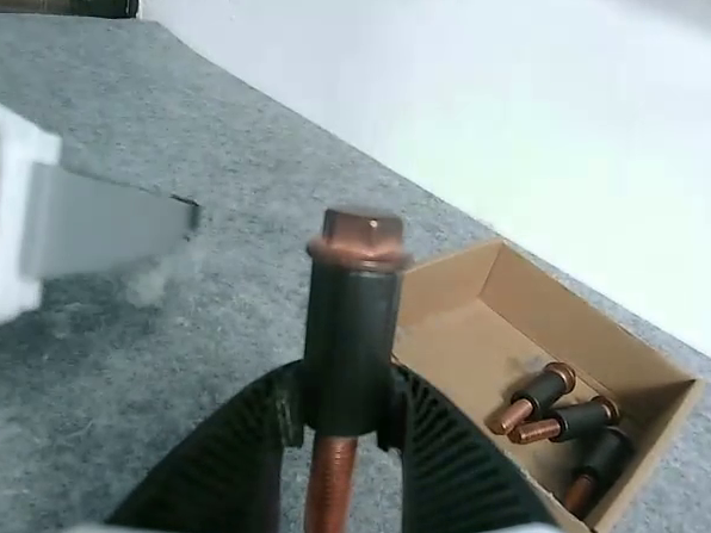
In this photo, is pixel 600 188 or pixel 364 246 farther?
pixel 600 188

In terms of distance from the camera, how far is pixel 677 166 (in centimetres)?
39.8

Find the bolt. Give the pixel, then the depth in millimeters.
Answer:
(362, 241), 107 millimeters

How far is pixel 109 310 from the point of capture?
29.1cm

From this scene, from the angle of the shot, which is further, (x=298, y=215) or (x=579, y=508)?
(x=298, y=215)

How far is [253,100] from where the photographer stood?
62.1cm

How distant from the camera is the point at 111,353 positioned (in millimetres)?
269

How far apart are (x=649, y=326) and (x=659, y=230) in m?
0.082

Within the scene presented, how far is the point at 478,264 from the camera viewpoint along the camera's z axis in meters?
0.368

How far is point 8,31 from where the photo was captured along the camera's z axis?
561 mm

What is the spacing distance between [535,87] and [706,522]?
0.335 m

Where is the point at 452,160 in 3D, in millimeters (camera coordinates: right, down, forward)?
(94, -102, 516)

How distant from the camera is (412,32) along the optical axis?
50.4cm

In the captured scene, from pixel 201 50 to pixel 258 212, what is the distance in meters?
0.372

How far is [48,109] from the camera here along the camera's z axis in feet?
1.491

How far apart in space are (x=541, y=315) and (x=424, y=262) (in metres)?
0.089

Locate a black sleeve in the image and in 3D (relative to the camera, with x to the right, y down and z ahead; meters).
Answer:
[351, 346], at (-0.001, 0.016, 0.111)

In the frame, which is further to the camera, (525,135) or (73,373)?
(525,135)

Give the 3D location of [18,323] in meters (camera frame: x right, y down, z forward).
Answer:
(-0.162, 0.028, 0.266)
